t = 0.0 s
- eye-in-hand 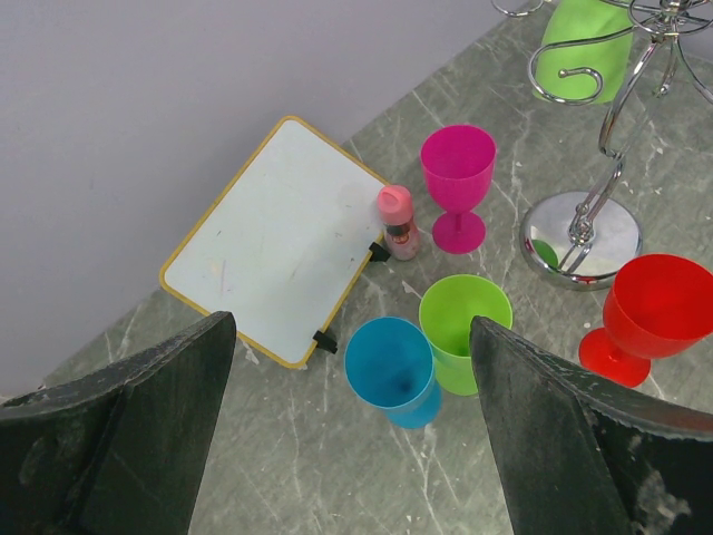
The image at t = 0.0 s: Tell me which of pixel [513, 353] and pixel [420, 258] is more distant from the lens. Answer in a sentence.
When pixel [513, 353] and pixel [420, 258] are compared by camera distance, the farther is pixel [420, 258].
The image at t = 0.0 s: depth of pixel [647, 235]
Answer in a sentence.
The photo places pixel [647, 235] at a depth of 56.7 cm.
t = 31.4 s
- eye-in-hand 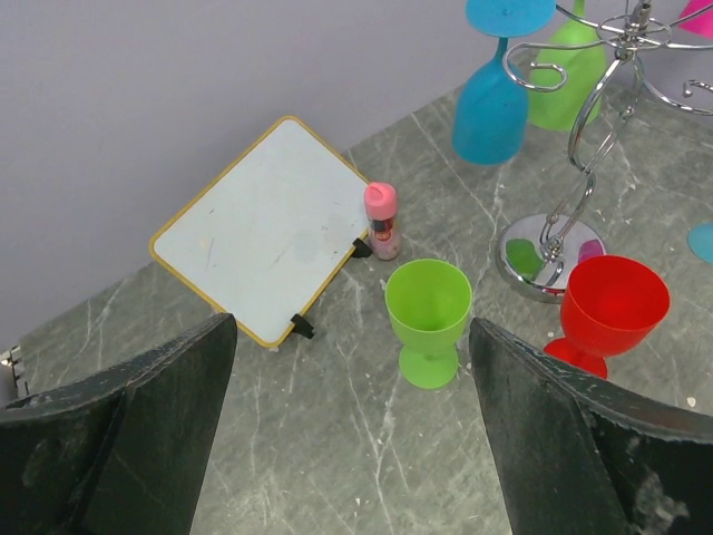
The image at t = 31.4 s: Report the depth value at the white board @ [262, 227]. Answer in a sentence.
The scene depth at the white board @ [262, 227] is 60.5 cm.
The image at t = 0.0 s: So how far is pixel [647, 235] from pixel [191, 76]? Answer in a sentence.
The straight-line distance between pixel [647, 235] and pixel [191, 76] is 61.4 cm.
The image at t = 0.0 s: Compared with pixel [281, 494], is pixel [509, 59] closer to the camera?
nope
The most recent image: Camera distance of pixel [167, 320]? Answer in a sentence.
In camera coordinates, pixel [167, 320] has a depth of 65.1 cm.
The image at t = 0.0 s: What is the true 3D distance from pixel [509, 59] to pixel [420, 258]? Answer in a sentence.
From pixel [509, 59] to pixel [420, 258] it is 42.9 cm.
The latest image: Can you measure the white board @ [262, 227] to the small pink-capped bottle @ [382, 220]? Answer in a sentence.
Taking depth into account, the white board @ [262, 227] and the small pink-capped bottle @ [382, 220] are 16.7 cm apart.
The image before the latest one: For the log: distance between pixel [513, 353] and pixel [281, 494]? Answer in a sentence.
Measured in 3D, the distance from pixel [513, 353] to pixel [281, 494] is 48.9 cm.
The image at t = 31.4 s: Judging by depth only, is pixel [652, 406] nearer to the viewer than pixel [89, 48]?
yep
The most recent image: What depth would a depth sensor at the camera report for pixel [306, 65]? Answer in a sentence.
The estimated depth of pixel [306, 65] from the camera is 65.6 cm.
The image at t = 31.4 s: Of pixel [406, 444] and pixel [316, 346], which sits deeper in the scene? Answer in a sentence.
Comparing pixel [406, 444] with pixel [316, 346], the object at greater depth is pixel [316, 346].
